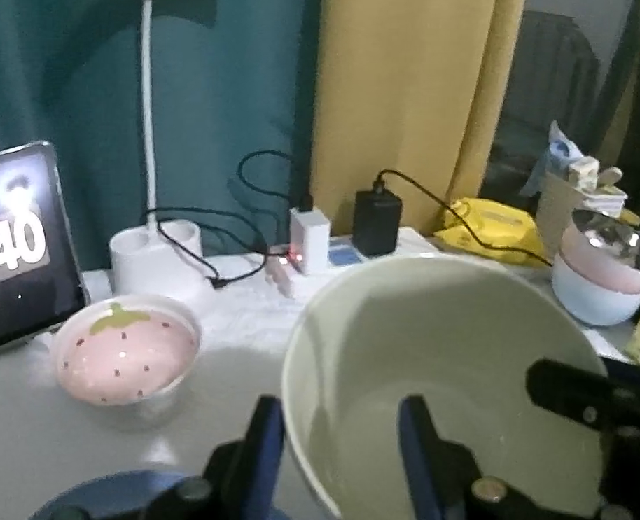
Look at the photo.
What is the depth value of pixel [12, 445]?
A. 245 mm
B. 510 mm
=> A.
In the actual world, pixel [15, 330] is how far from pixel [376, 336]?
A. 696 mm
B. 344 mm
C. 170 mm
D. 84 mm
=> B.
Please report the distance between the lens and pixel [376, 336].
A. 78 mm
B. 171 mm
C. 35 mm
=> B.
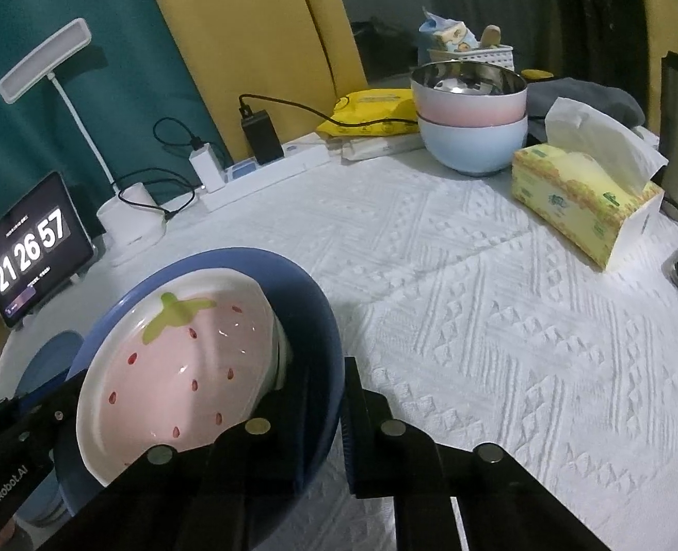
What is the depth value of pixel [461, 48]?
A. 311 mm
B. 749 mm
C. 201 mm
D. 483 mm
=> A.
In the actual world, pixel [209, 270] is how far from pixel [284, 235]?
A. 163 mm
B. 274 mm
=> A.
Please report the distance between the lens and pixel [209, 270].
A. 434 mm
B. 155 mm
C. 308 mm
D. 219 mm
=> B.
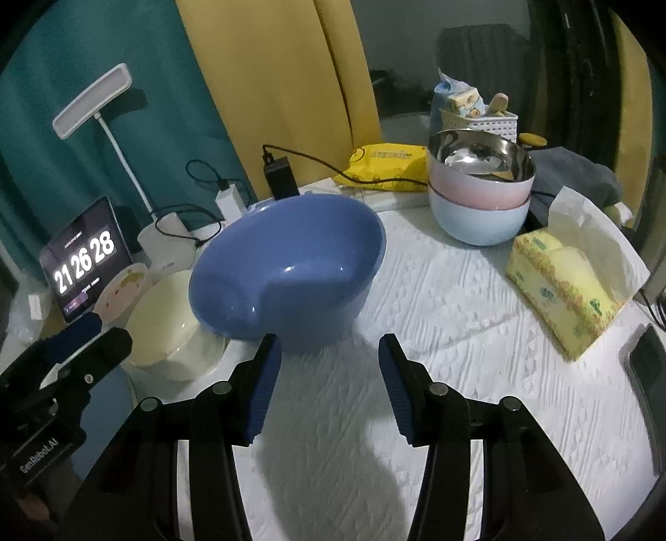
What is the depth value of pixel [291, 471]?
A. 80 mm
B. 147 mm
=> B.
In the actual world, pixel [342, 207] is how far from pixel [315, 132]?
A. 128 mm
B. 191 mm
=> B.
Please report the distance between the lens and pixel [492, 390].
A. 289 mm
B. 150 mm
=> B.
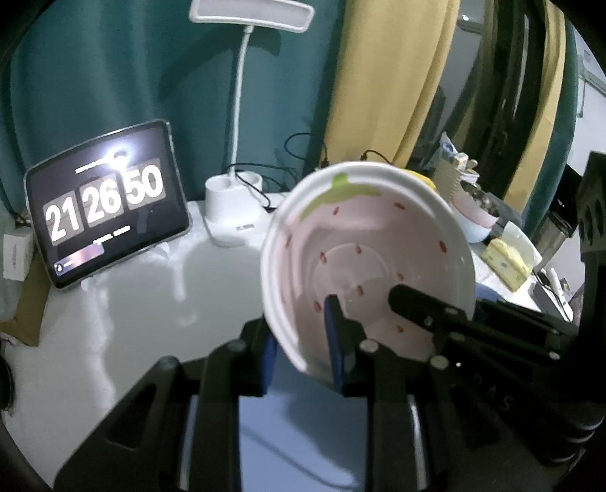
What is the depth value of pixel [495, 202]?
A. 1041 mm
B. 481 mm
C. 2256 mm
=> B.
In the actual world, pixel [147, 251] is how far from pixel [472, 137]?
A. 3958 mm
B. 1393 mm
C. 2348 mm
=> B.
Please report the distance between the lens and pixel [472, 137].
A. 880 mm
B. 1885 mm
=> A.
